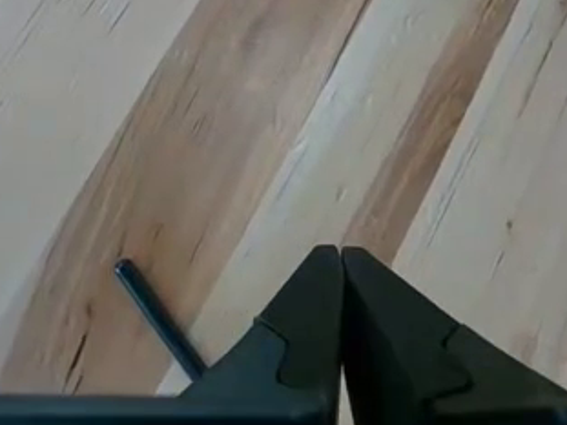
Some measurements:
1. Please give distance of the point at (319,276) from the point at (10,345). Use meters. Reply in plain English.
As the crow flies, the point at (319,276) to the point at (10,345) is 0.099 m.
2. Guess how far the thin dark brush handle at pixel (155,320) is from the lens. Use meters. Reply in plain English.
The range from the camera to the thin dark brush handle at pixel (155,320) is 0.159 m.
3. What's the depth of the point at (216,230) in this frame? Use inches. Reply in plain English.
The distance between the lens and the point at (216,230) is 6.5 in.
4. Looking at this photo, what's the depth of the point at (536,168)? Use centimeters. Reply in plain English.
The point at (536,168) sits 19.1 cm from the camera.
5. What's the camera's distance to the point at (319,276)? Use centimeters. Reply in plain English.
In this image, the depth of the point at (319,276) is roughly 9.2 cm.
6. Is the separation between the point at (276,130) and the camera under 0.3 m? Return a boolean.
True
